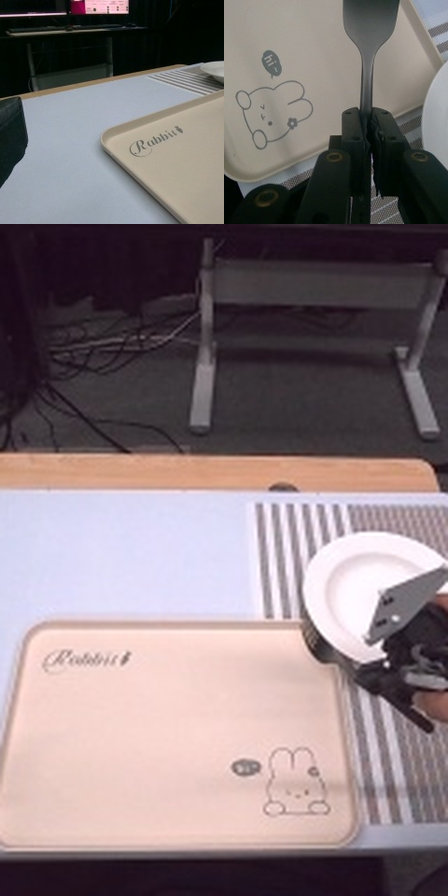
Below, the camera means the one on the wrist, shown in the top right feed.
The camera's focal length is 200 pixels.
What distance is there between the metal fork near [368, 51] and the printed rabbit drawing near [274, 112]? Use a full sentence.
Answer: Measured in 3D, the distance from the metal fork near [368, 51] to the printed rabbit drawing near [274, 112] is 16 cm.
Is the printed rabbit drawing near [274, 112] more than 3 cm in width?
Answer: Yes
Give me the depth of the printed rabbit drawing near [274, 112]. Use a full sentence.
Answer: The printed rabbit drawing near [274, 112] sits 22 cm from the camera.
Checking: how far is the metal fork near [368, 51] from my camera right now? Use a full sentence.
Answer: The metal fork near [368, 51] is at a depth of 9 cm.
